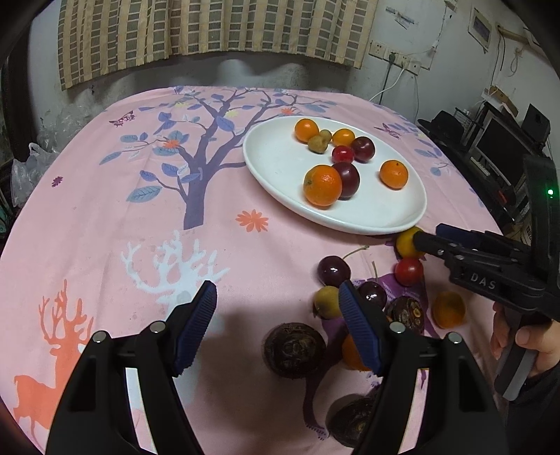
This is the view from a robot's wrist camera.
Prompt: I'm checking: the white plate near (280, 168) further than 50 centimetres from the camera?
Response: No.

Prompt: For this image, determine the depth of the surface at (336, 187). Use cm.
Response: 21.1

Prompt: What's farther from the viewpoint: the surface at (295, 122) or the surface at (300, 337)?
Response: surface at (295, 122)

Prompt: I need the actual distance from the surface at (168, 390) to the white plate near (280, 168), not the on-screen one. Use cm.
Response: 26.2

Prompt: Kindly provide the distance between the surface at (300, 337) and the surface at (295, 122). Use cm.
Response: 32.2

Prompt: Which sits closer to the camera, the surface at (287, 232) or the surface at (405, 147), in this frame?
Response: surface at (287, 232)

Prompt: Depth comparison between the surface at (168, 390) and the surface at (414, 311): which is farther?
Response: surface at (414, 311)

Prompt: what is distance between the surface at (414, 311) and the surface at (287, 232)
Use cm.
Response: 14.4

